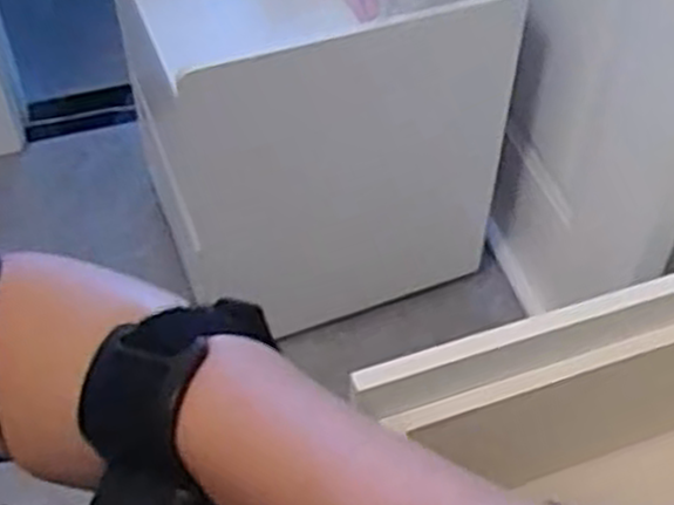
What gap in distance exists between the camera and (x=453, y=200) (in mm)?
1287

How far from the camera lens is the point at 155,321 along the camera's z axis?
0.267 meters

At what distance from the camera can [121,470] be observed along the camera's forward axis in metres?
0.269

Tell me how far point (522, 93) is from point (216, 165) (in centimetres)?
46.6

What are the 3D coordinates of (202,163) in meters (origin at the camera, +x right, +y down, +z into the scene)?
(-0.197, -0.134, 1.324)

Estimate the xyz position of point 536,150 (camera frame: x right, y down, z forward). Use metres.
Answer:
(0.266, -0.137, 1.180)

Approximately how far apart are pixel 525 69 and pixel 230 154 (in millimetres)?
454

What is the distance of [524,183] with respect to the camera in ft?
3.991

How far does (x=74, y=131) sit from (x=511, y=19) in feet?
2.716

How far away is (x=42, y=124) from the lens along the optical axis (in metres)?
1.539

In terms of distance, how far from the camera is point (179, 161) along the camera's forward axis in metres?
1.321

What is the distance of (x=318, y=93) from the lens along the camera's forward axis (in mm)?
1209

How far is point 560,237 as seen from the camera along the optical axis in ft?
4.003

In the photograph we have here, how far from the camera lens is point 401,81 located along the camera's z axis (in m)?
1.165

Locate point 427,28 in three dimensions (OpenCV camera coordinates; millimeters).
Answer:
(111, -277, 1081)

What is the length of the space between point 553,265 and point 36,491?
2.328 ft
